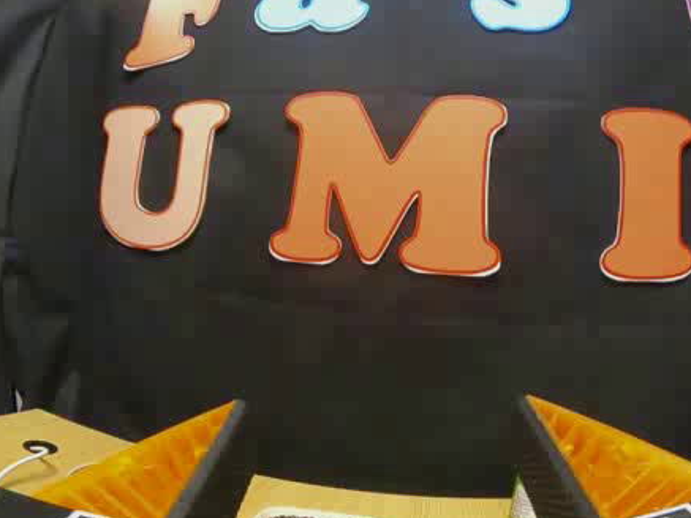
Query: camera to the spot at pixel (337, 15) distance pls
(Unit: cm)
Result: The spot at pixel (337, 15) sits about 83.4 centimetres away.
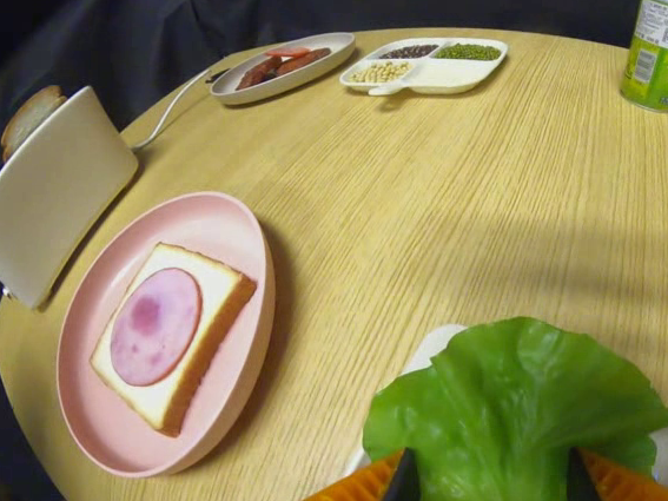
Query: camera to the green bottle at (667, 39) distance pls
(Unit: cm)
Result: The green bottle at (667, 39) sits about 17.4 centimetres away.
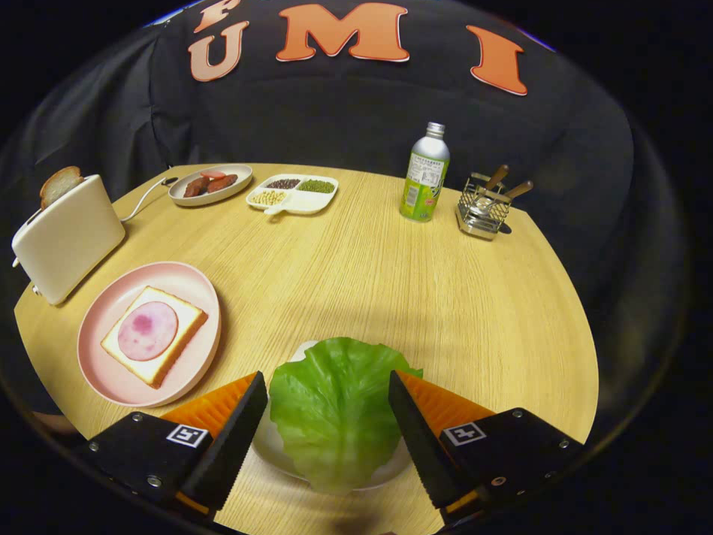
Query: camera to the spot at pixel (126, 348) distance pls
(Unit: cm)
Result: The spot at pixel (126, 348) sits about 15.3 centimetres away.
